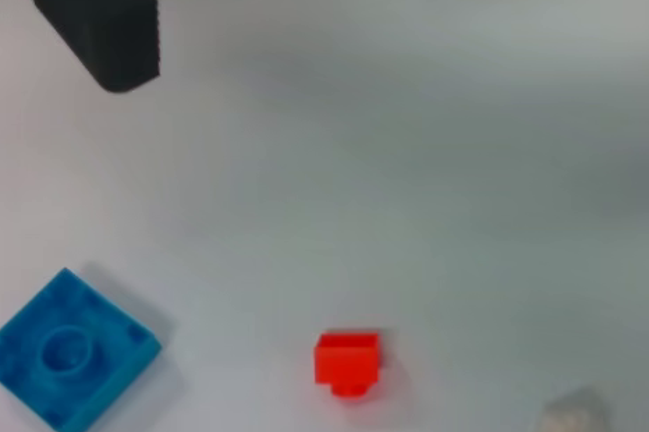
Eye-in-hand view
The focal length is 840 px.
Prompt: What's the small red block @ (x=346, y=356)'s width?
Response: 16 mm

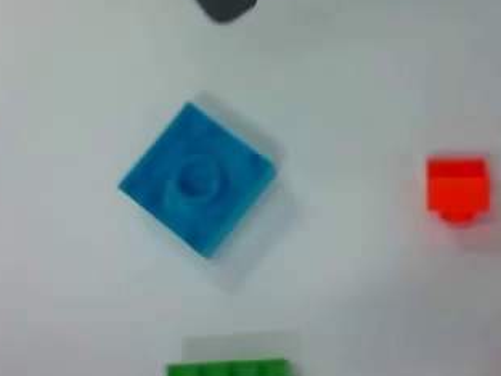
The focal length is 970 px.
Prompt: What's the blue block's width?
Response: 31 mm

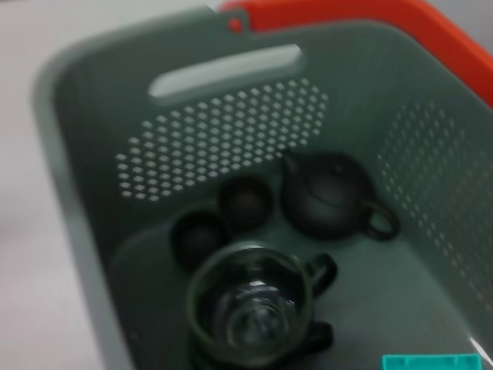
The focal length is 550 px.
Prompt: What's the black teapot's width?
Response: 80 mm

